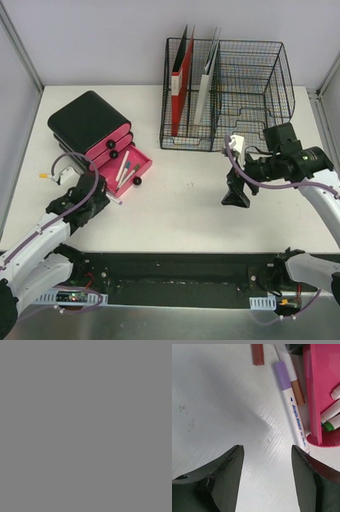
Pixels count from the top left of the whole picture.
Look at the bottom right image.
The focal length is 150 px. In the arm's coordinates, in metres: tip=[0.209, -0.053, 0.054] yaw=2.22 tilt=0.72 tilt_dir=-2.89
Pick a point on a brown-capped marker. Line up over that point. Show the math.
Brown-capped marker: pixel (297, 391)
Where the gripper would land: (257, 437)
Gap right in the image ≈ 0.046 m
Gap up in the image ≈ 0.054 m
Image right, in the arm's axes = (cos(yaw), sin(yaw)) = (cos(2.22), sin(2.22)) = (-0.605, 0.797)
Image up, in the arm's axes = (-sin(yaw), cos(yaw)) = (-0.797, -0.605)
Move = gap right × image right + gap up × image up = 0.046 × (-0.605, 0.797) + 0.054 × (-0.797, -0.605) = (-0.071, 0.004) m
New position = tip + move = (0.209, -0.053) + (-0.071, 0.004) = (0.138, -0.049) m
Length of the move = √((-0.071)² + 0.004²) = 0.071 m
Already lined up (within 0.02 m)? 0.071 ≥ 0.02, so no
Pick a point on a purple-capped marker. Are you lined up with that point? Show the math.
Purple-capped marker: pixel (291, 411)
Where the gripper would land: (257, 437)
Gap right in the image ≈ 0.039 m
Gap up in the image ≈ 0.032 m
Image right, in the arm's axes = (cos(yaw), sin(yaw)) = (cos(2.22), sin(2.22)) = (-0.605, 0.797)
Image up, in the arm's axes = (-sin(yaw), cos(yaw)) = (-0.797, -0.605)
Move = gap right × image right + gap up × image up = 0.039 × (-0.605, 0.797) + 0.032 × (-0.797, -0.605) = (-0.049, 0.012) m
New position = tip + move = (0.209, -0.053) + (-0.049, 0.012) = (0.160, -0.041) m
Length of the move = √((-0.049)² + 0.012²) = 0.050 m
Lined up (within 0.02 m)? 0.050 ≥ 0.02, so no
